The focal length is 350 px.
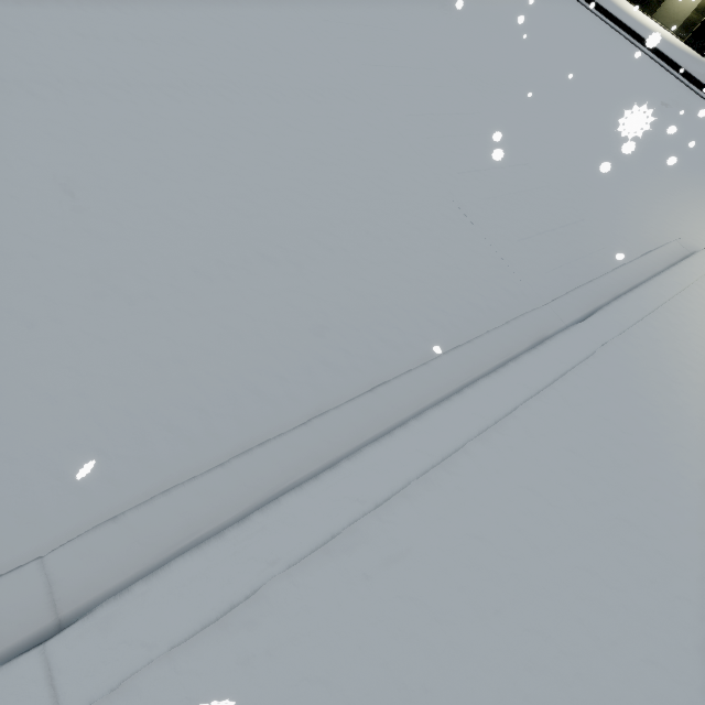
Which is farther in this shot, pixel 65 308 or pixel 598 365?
pixel 598 365

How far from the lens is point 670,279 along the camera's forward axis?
5043 mm

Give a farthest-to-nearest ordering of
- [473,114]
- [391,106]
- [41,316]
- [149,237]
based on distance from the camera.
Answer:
1. [473,114]
2. [391,106]
3. [149,237]
4. [41,316]

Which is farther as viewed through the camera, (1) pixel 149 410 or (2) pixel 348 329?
(2) pixel 348 329

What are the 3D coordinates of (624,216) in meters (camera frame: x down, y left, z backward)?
(-2.45, -4.88, -6.34)

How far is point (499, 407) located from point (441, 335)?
0.95m

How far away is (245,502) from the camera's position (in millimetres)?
2291

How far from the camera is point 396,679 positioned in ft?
6.38

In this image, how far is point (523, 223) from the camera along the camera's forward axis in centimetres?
516

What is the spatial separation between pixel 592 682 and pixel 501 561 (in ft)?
2.75

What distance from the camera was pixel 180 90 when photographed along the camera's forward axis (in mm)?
4250

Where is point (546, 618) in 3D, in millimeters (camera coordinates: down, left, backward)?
(1764, -1289, -2338)

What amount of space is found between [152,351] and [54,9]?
4944 mm

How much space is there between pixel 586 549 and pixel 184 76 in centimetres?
651

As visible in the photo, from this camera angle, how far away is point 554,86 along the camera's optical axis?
28.6ft

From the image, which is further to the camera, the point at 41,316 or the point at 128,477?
the point at 41,316

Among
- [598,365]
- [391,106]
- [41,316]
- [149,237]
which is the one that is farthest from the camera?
[391,106]

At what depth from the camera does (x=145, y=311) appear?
2.80 m

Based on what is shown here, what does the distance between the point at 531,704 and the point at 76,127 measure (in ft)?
19.4

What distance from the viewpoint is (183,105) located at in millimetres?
4133

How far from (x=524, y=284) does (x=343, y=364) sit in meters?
2.80

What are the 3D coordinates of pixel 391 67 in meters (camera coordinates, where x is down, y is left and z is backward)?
(-5.16, -0.71, -6.38)

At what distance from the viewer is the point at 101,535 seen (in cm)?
202
